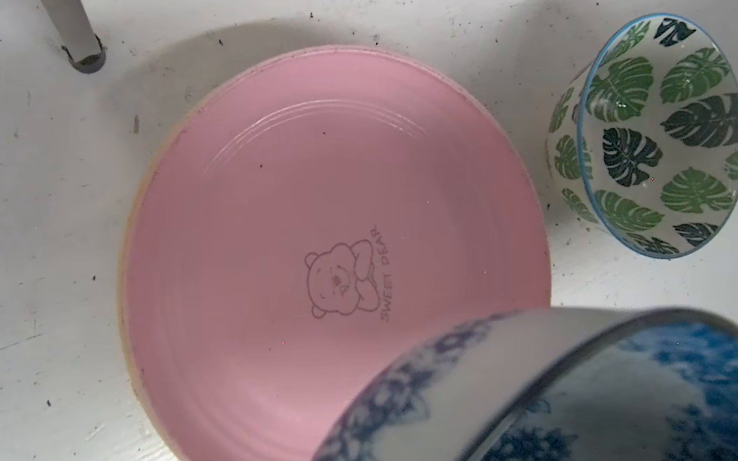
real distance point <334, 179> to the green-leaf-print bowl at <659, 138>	22 centimeters.
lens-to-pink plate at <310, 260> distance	22 centimeters.
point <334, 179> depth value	23 centimeters.
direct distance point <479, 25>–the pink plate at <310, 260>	17 centimeters.
